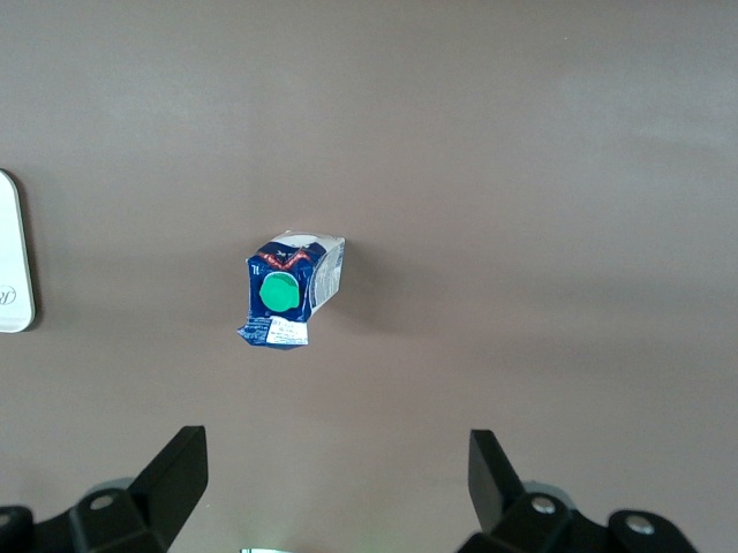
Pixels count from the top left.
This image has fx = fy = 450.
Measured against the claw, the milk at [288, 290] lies left.
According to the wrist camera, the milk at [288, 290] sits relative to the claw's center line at 24 mm up.
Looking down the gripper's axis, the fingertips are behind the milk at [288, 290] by 216 mm.
